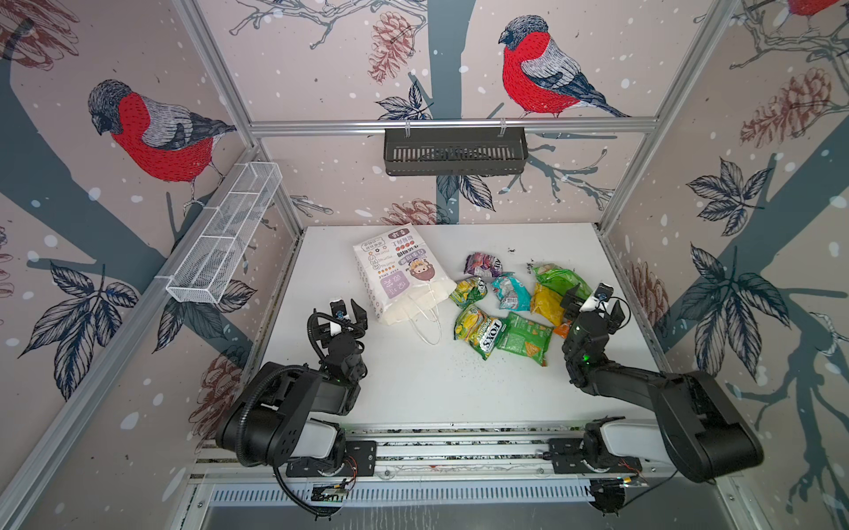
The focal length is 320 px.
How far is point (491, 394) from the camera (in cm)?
85.1
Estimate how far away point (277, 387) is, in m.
0.511
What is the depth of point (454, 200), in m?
1.189
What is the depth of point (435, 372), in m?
0.874
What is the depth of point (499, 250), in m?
1.176
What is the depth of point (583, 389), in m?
0.683
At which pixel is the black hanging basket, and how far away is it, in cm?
(405, 153), 95.0 cm
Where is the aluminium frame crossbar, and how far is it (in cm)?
(499, 127), 91.6 cm
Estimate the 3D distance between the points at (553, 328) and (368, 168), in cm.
77.0
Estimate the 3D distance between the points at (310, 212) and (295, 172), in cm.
17.8
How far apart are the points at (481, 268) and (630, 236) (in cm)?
54.9
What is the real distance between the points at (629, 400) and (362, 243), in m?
0.793
